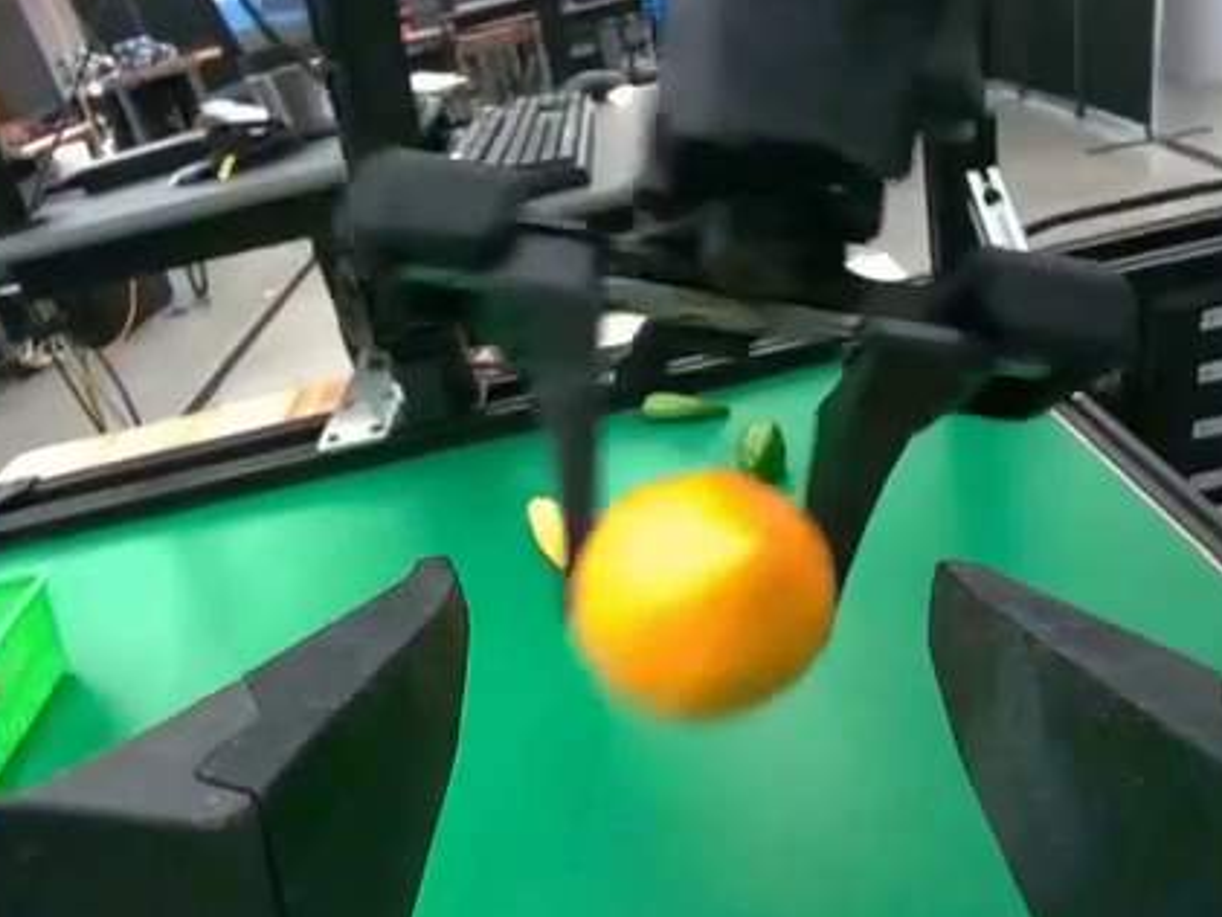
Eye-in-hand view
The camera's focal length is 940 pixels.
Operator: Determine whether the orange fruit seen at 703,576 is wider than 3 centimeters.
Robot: Yes.
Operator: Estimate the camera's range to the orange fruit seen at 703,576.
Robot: Maybe 190 millimeters.
